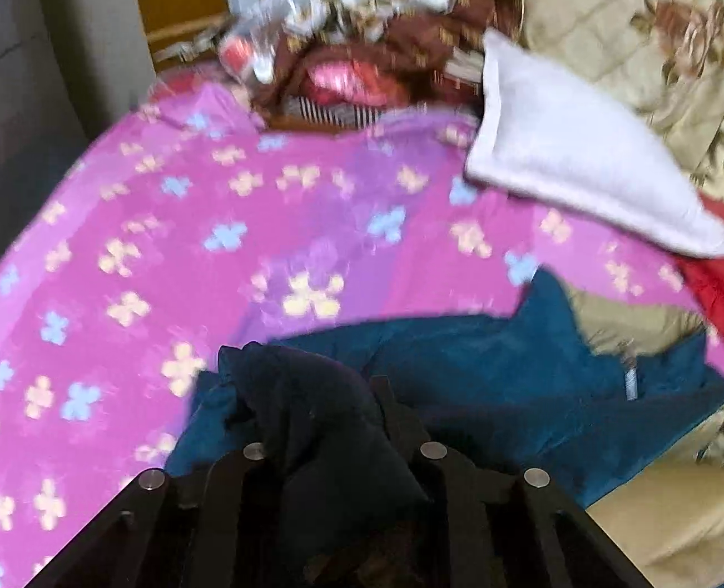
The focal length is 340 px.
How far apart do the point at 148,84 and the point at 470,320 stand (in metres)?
1.274

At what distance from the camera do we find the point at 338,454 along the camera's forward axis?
0.083 m

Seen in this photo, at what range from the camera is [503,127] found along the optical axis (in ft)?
1.150

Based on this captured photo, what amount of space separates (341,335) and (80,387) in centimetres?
21.8

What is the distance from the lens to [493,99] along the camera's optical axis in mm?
389

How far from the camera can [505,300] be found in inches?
10.28

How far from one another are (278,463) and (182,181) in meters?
0.378

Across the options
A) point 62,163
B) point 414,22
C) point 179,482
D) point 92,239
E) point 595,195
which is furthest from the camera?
point 62,163

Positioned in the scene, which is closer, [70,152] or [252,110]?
[252,110]

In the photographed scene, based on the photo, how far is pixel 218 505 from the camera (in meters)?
0.059

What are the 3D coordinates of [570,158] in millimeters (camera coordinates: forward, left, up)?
(315, -238, 155)

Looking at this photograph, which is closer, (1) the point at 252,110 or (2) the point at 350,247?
(2) the point at 350,247

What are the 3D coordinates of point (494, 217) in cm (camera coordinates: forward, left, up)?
(31.7, -13.1, 7.6)

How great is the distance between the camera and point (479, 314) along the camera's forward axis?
0.765ft

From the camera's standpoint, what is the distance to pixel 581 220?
1.069ft

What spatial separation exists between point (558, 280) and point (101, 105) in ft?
5.189

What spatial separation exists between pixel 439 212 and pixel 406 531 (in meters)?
0.289

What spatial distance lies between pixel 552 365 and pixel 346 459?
0.171m

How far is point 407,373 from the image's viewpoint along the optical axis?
7.72 inches

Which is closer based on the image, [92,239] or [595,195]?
[92,239]

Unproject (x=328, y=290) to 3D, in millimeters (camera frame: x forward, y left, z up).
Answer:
(262, 25, 2)

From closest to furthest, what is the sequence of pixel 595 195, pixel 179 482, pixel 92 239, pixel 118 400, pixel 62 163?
pixel 179 482
pixel 118 400
pixel 92 239
pixel 595 195
pixel 62 163

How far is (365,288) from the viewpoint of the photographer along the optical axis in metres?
0.264
